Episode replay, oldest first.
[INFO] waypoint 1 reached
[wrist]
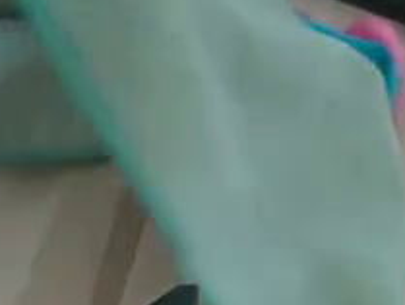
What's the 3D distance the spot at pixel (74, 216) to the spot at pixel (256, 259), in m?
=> 0.093 m
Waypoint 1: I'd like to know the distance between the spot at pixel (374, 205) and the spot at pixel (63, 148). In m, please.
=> 0.172 m
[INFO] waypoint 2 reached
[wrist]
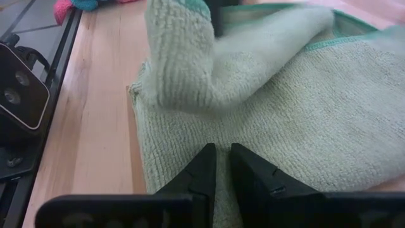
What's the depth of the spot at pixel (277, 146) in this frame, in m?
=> 0.111 m
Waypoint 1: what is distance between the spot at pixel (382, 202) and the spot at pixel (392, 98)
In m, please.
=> 0.106 m
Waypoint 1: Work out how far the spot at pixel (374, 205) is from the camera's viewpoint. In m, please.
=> 0.348 m
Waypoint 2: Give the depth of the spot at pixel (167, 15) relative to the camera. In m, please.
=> 0.091 m
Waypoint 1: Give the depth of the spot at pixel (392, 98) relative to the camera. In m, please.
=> 0.428 m
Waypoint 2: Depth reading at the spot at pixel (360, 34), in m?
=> 0.175 m
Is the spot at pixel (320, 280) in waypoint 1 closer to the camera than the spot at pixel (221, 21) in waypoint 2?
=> no
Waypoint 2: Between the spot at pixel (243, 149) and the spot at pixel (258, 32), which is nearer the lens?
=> the spot at pixel (243, 149)
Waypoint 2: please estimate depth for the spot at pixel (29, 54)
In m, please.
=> 0.161 m
